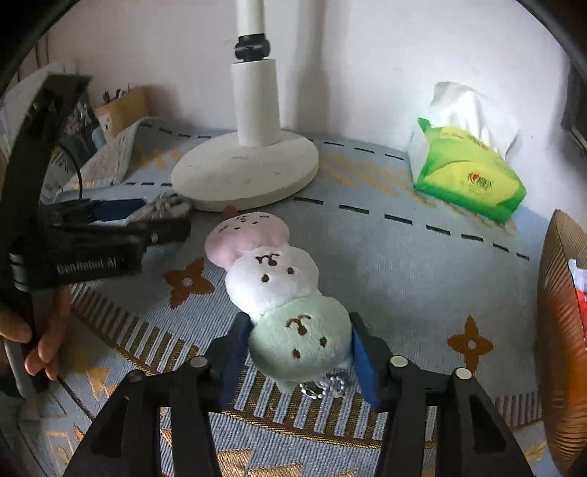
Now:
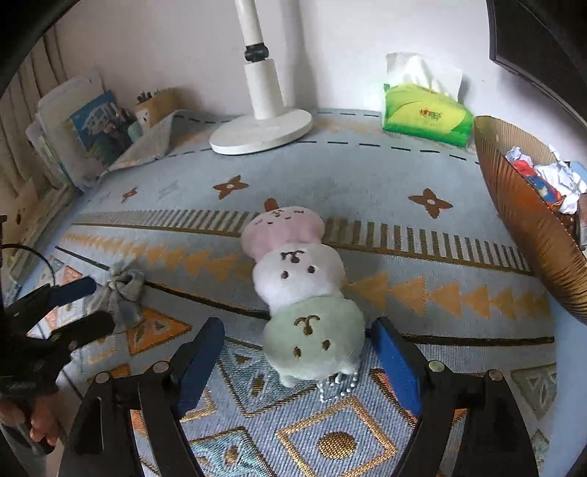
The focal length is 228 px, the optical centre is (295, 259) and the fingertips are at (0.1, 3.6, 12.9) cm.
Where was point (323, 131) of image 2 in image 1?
[331, 182]
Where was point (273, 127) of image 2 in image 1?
[262, 165]
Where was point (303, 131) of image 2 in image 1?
[306, 180]
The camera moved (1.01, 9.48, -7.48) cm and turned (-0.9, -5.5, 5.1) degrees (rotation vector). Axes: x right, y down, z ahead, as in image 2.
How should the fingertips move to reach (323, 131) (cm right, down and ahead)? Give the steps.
Same point in image 1: (331, 182)
Lens distortion: too large to triangulate
Estimated depth ≈ 27.8 cm
Right of the camera ≈ 3.8 cm
Down from the camera ≈ -17.7 cm
From the fingertips = (right, down, depth) − fingertips = (3.8, -17.7, 27.8) − (0.1, 3.6, 12.9) = (3.7, -21.3, 14.9) cm
Would closing now pinch that exact spot? no
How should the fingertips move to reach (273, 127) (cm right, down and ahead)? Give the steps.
Same point in image 1: (262, 165)
Lens distortion: too large to triangulate
Estimated depth ≈ 27.2 cm
Right of the camera ≈ -3.0 cm
Down from the camera ≈ -18.0 cm
From the fingertips = (right, down, depth) − fingertips = (-3.0, -18.0, 27.2) − (0.1, 3.6, 12.9) = (-3.1, -21.6, 14.3) cm
Would closing now pinch that exact spot? no
